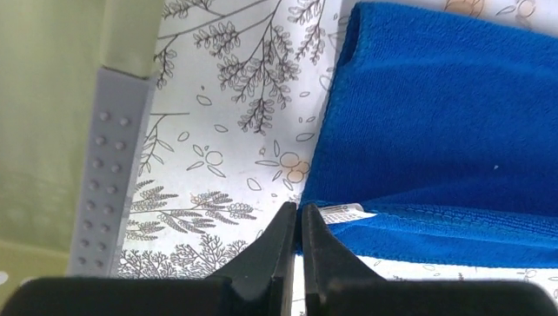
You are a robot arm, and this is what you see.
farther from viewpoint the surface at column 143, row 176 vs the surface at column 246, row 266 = The surface at column 143, row 176
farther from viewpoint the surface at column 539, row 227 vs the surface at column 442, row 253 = The surface at column 442, row 253
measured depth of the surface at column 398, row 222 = 16 cm
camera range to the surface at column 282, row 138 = 18 cm
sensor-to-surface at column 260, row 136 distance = 18 cm
